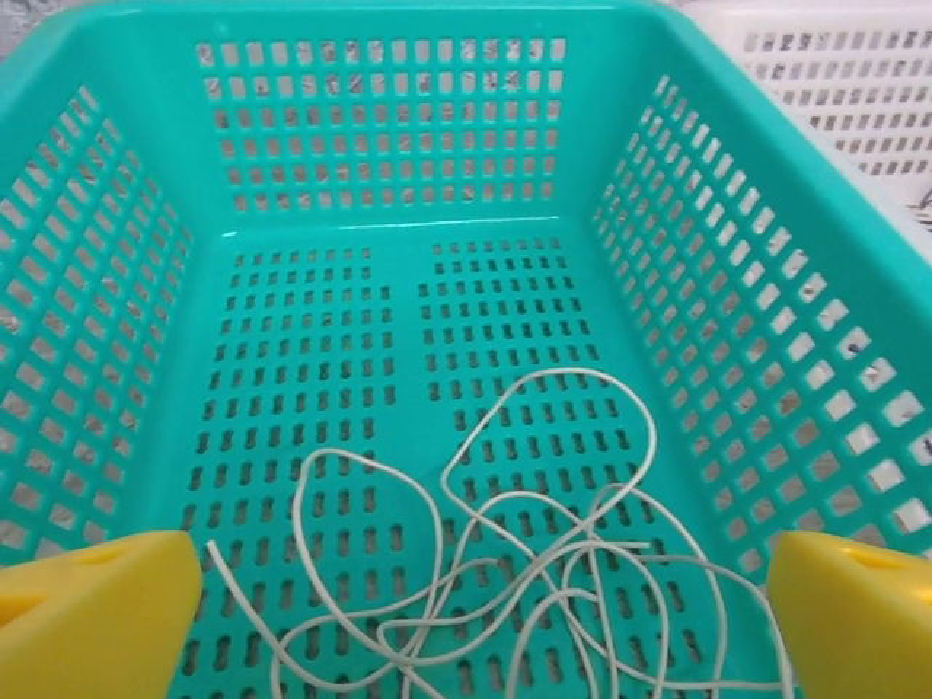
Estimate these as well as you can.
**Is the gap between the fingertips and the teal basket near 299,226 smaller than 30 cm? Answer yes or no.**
yes

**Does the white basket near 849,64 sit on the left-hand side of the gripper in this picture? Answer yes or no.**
no

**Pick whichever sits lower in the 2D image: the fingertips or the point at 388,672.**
In the 2D image, the point at 388,672 appears lower than the fingertips.

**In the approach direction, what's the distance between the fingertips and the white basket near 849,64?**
Around 27.3 cm to go.

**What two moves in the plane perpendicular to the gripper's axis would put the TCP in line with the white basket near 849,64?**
It's 19.8 cm to the right and 7.9 cm up in the gripper's frame.

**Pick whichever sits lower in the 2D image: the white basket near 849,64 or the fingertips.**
The fingertips are lower in the 2D image.

